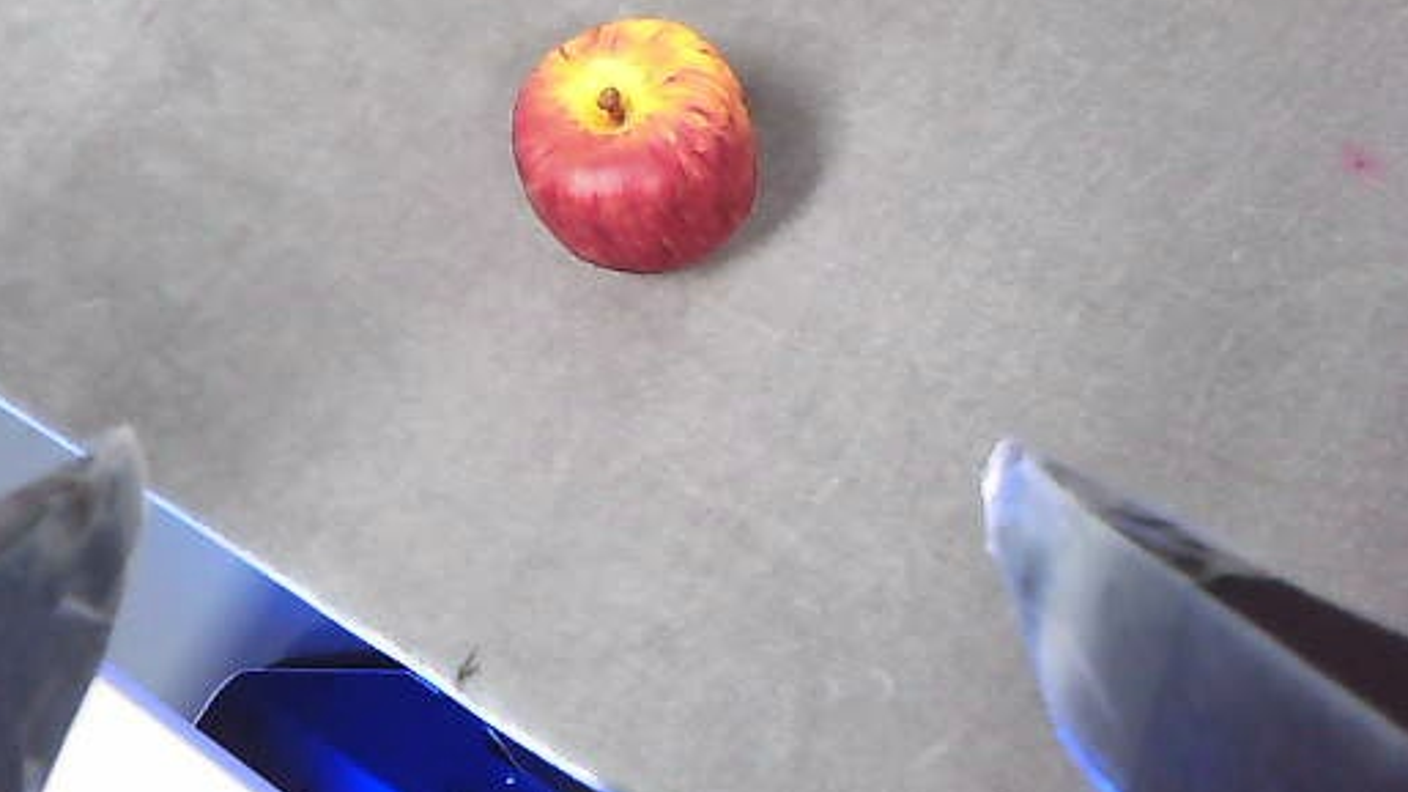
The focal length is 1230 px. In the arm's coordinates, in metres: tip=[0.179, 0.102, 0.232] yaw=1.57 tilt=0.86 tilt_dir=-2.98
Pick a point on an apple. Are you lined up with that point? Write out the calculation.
Apple: pixel (636, 143)
Where the gripper would land if lowered straight down: (724, 717)
Gap right in the image ≈ -0.013 m
Gap up in the image ≈ 0.138 m
Image right, in the arm's axes = (cos(yaw), sin(yaw)) = (cos(1.57), sin(1.57)) = (0.001, 1.000)
Image up, in the arm's axes = (-sin(yaw), cos(yaw)) = (-1.000, 0.001)
Move = gap right × image right + gap up × image up = -0.013 × (0.001, 1.000) + 0.138 × (-1.000, 0.001) = (-0.138, -0.013) m
New position = tip + move = (0.179, 0.102) + (-0.138, -0.013) = (0.041, 0.089) m
Length of the move = √((-0.138)² + (-0.013)²) = 0.139 m
Lined up (within 0.02 m)? 0.139 ≥ 0.02, so no
